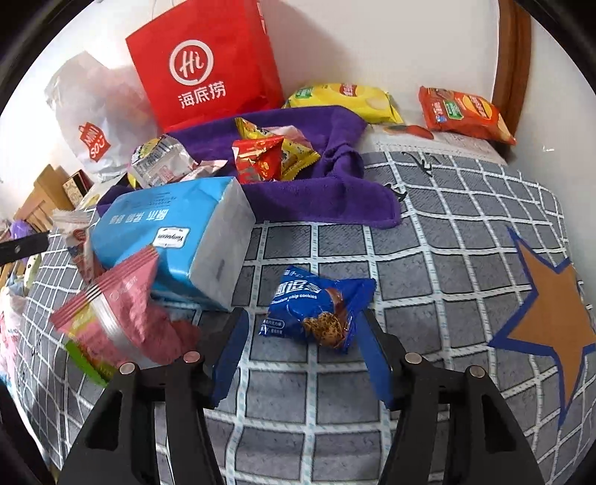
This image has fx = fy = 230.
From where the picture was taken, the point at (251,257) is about 17.9cm away.
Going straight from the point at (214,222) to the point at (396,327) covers 13.1cm.
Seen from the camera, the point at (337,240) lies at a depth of 18.0cm.
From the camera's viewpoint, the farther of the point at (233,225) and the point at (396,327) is the point at (233,225).
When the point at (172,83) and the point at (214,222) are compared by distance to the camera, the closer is the point at (214,222).
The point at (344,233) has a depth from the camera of 18.3cm.
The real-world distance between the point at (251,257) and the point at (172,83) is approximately 34.9cm.
